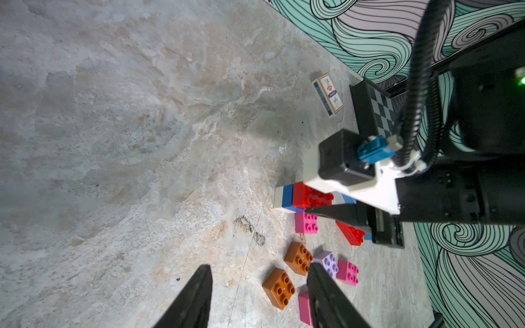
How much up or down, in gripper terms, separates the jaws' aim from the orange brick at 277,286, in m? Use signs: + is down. 0.150
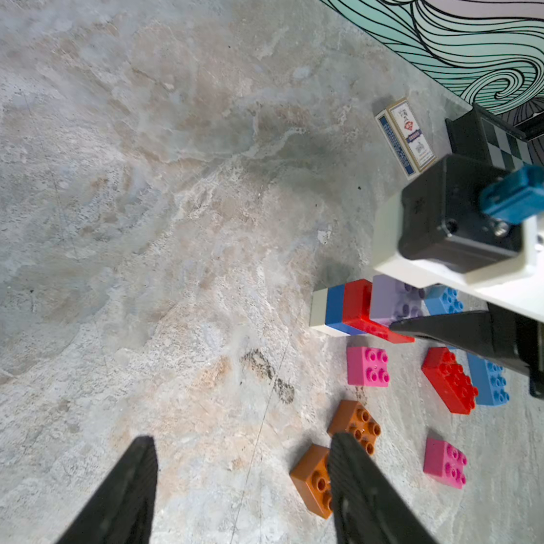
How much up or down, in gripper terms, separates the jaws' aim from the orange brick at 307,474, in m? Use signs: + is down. 0.154
